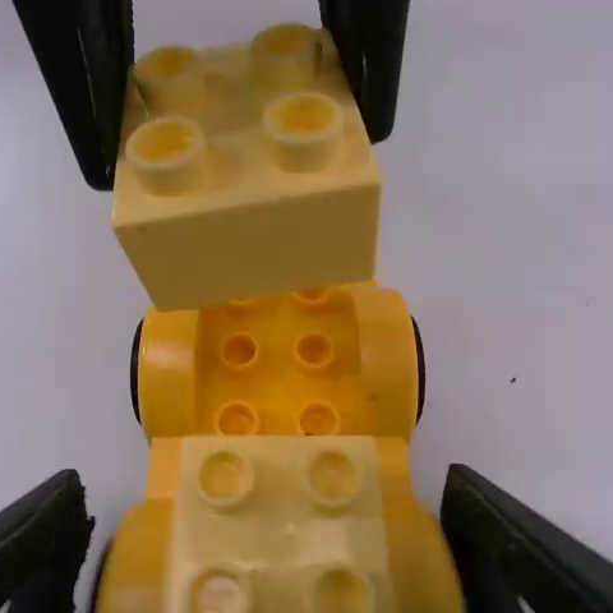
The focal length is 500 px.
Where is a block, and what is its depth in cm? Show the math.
Location: (249, 185)
Edges: (115, 186), (370, 145)
Apparent size = √((370 - 115)² + (186 - 145)²) = 258 px
Real size ≈ 3.2 cm
Depth = focal length · real size / apparent size = 500 · 3.2 / 258 = 6.2 cm
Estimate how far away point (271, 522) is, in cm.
7.4
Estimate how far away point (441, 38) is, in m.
0.217
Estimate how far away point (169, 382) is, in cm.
9.4
